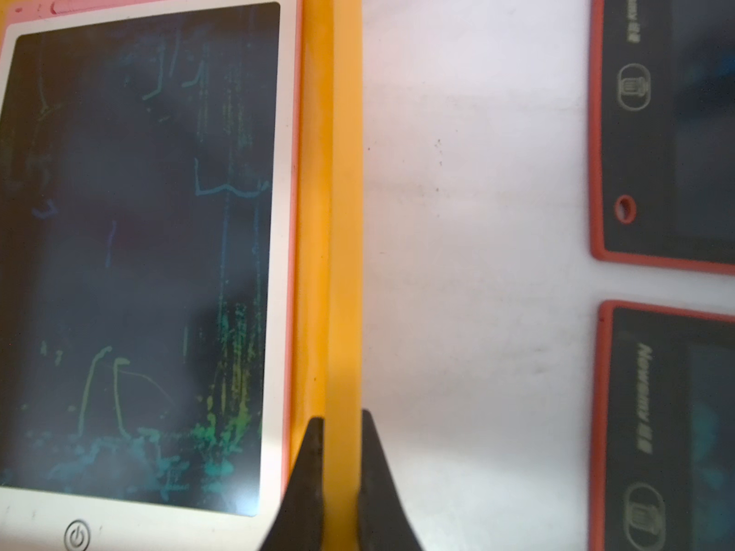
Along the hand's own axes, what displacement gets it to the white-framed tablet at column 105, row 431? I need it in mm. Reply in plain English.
In the end effector's own frame, reaching the white-framed tablet at column 105, row 431 takes a move of 99 mm left, 34 mm down and 27 mm forward.
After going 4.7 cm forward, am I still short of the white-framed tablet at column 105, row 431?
no
